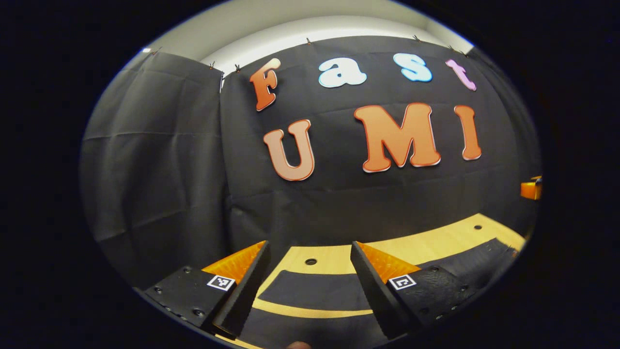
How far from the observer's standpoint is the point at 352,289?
1.202ft

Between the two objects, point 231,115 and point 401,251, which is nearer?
point 401,251

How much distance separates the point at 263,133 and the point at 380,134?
612 mm

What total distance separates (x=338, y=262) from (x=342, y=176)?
0.43 metres

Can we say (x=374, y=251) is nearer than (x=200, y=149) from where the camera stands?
Yes

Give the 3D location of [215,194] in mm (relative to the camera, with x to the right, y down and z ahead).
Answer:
(-567, 116, 818)

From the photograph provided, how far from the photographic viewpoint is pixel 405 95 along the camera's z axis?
1.667ft

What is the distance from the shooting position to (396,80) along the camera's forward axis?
50.0 centimetres

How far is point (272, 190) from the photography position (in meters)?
0.86

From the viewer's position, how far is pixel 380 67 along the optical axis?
510 millimetres

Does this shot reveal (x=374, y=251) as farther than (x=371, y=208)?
No

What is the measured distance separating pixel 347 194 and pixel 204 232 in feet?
2.69

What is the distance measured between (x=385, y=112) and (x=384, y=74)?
249 mm

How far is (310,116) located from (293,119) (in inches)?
3.67

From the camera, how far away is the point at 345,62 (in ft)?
1.84

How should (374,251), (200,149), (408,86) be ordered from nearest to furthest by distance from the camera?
(374,251) < (408,86) < (200,149)

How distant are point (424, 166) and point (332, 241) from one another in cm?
61.9

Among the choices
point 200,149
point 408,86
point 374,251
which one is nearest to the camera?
point 374,251

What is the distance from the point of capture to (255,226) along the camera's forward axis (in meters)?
0.92

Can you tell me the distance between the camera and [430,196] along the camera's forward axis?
0.58 m

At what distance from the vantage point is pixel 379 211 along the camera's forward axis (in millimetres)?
647

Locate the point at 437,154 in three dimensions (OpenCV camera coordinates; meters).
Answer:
(0.573, -0.117, 0.511)

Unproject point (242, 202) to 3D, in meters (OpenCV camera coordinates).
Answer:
(-0.423, 0.184, 0.909)
